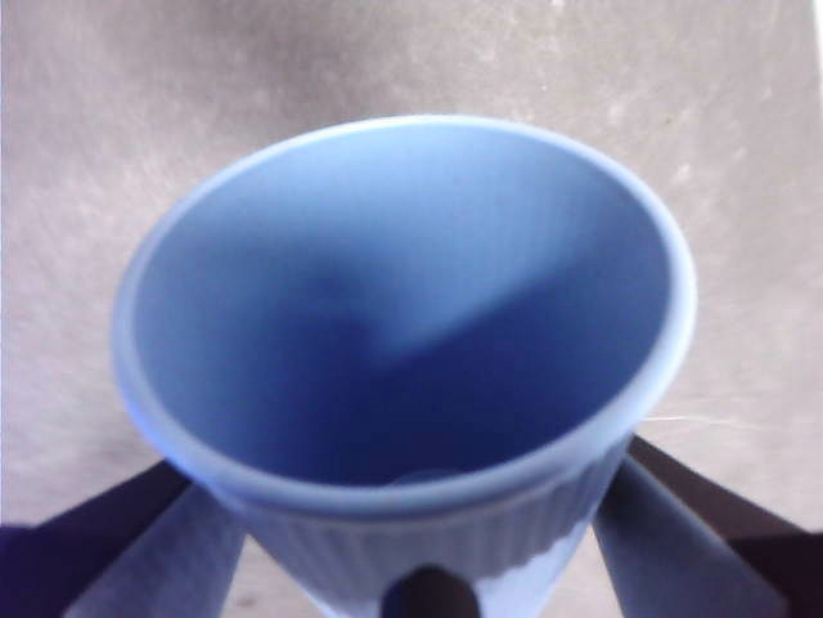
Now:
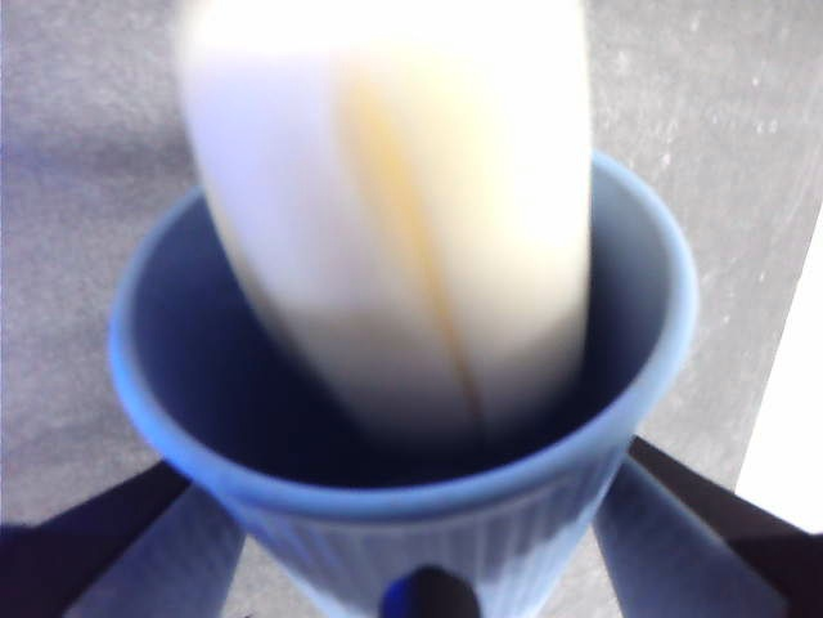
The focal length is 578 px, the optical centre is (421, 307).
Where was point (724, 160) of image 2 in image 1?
out of view
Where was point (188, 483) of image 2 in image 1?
on the gripper
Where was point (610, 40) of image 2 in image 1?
out of view
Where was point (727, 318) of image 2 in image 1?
[740, 151]
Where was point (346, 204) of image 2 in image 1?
out of view
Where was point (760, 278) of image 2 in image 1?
[766, 96]
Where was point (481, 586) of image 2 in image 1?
moved
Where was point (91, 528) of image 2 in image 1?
on the gripper
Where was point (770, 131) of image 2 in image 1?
out of view
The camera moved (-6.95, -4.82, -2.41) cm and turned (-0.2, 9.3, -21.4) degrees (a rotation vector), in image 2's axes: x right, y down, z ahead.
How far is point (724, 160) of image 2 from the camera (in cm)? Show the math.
Same point in image 1: out of view, so can't triangulate
Depth ≈ 40.6 cm
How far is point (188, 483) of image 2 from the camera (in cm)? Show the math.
Same point in image 1: it moves with the camera, so can't triangulate
Depth ≈ 9.2 cm
